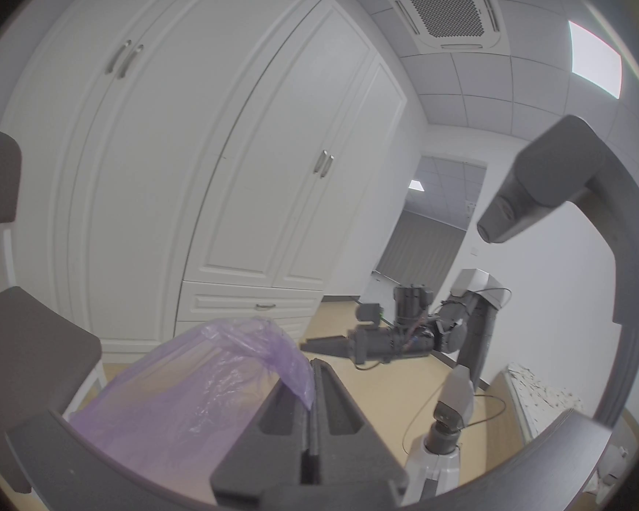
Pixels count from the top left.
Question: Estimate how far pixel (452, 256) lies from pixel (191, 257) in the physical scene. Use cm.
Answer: approx. 622 cm

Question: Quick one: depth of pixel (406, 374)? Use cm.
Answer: approx. 136 cm

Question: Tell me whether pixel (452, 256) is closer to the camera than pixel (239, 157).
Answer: no

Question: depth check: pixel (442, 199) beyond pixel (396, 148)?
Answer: yes

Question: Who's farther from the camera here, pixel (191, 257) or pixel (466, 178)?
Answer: pixel (466, 178)

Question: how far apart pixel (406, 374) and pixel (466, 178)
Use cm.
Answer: approx. 372 cm

